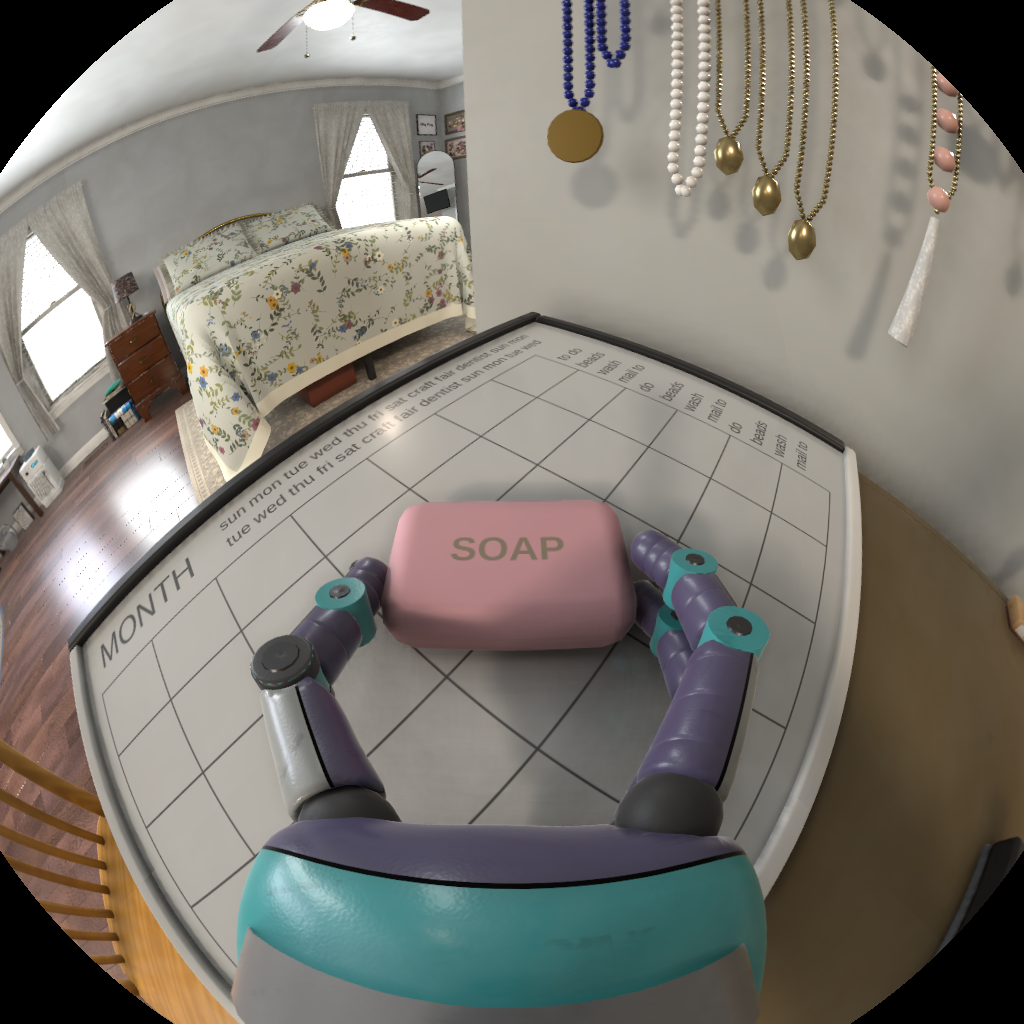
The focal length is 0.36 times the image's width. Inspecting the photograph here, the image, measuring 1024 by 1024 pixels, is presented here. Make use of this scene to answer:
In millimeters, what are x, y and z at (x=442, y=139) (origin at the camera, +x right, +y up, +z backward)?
(-791, 4238, -2624)

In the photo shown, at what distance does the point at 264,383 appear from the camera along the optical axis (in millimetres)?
1215

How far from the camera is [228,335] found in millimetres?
980

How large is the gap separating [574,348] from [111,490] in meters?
2.642

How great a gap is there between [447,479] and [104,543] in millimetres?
2164

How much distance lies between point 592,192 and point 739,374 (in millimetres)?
200

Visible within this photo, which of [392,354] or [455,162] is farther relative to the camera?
[455,162]

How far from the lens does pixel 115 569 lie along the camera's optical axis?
36.58 inches

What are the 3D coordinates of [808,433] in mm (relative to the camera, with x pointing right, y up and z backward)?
(212, 56, -201)

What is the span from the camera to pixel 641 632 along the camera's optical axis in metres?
0.119

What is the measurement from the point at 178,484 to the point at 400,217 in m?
3.626

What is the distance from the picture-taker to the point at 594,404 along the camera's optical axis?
0.211 m

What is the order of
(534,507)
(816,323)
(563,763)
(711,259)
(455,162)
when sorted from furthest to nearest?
(455,162), (711,259), (816,323), (534,507), (563,763)

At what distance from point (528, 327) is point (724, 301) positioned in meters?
0.169

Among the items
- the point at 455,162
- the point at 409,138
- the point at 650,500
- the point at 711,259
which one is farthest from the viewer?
the point at 455,162

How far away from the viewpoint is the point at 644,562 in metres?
0.104

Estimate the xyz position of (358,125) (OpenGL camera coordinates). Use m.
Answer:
(-1.456, 3.667, -1.891)

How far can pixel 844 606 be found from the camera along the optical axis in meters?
0.114

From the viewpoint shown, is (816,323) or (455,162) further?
(455,162)

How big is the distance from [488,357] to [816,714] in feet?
0.927

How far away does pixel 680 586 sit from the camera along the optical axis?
0.282ft

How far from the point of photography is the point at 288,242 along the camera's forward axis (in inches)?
77.94

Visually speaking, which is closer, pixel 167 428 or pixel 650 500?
pixel 650 500
